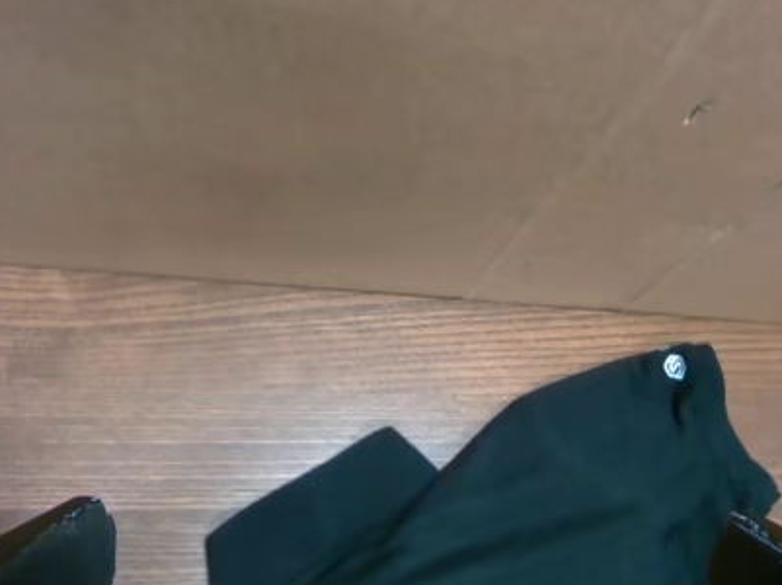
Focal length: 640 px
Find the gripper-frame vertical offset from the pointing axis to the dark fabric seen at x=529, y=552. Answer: The gripper's vertical error to the dark fabric seen at x=529, y=552, expressed in its own frame, is 27.2 cm down.
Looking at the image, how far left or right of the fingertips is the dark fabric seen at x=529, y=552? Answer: Centering the tool tip on the dark fabric seen at x=529, y=552 calls for a sideways translation of 7.7 cm to the right.
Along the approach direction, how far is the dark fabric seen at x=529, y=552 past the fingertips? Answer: Ignoring sideways offset, the dark fabric seen at x=529, y=552 is ahead of the fingertips along the gripper's axis by 25.0 cm.
